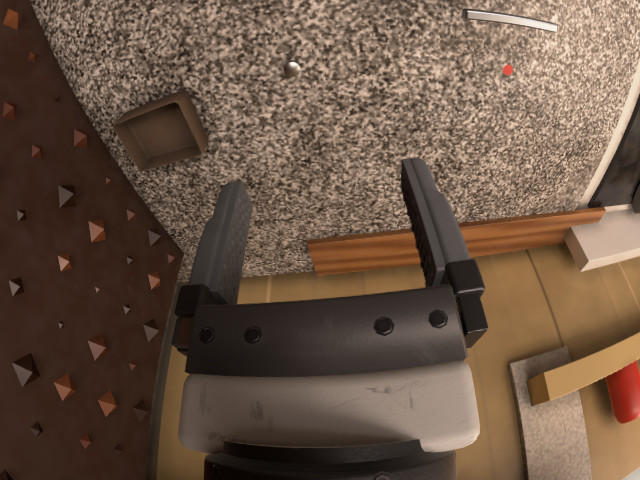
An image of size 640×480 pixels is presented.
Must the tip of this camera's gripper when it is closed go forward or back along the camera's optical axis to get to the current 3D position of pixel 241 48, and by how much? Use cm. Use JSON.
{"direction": "forward", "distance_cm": 19.6}

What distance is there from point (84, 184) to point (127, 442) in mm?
446

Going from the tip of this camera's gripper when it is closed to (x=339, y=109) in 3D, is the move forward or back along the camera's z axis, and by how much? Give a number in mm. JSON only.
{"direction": "forward", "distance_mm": 276}

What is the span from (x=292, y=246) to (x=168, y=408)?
51.4 cm

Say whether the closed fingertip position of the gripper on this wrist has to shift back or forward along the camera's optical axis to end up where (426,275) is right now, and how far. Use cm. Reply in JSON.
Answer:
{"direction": "back", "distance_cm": 3.1}

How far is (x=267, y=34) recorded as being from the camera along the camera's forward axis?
0.31m

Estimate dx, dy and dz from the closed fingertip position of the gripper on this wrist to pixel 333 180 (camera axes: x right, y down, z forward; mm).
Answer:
(23, -80, 386)

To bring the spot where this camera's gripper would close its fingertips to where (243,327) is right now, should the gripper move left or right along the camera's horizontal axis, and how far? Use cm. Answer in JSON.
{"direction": "left", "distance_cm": 2.0}

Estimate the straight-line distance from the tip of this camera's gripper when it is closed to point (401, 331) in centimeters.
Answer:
8.1

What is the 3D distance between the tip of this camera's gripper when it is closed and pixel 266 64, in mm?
311

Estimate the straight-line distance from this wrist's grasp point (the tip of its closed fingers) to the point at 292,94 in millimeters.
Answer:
315

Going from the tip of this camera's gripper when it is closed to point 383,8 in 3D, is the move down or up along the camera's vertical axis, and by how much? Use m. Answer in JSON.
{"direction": "up", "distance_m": 0.262}

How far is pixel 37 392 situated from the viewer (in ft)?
0.73

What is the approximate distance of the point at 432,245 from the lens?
3.49 inches

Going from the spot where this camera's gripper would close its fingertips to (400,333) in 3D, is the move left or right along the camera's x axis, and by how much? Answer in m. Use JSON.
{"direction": "right", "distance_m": 0.017}

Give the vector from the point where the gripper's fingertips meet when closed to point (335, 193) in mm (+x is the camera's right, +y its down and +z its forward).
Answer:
(27, -60, 411)

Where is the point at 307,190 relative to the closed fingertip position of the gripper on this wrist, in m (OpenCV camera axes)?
(-0.024, -0.065, 0.404)

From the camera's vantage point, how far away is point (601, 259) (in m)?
0.52

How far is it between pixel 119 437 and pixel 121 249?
1.109ft

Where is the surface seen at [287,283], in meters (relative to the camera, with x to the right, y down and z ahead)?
(-0.084, 0.113, 0.759)
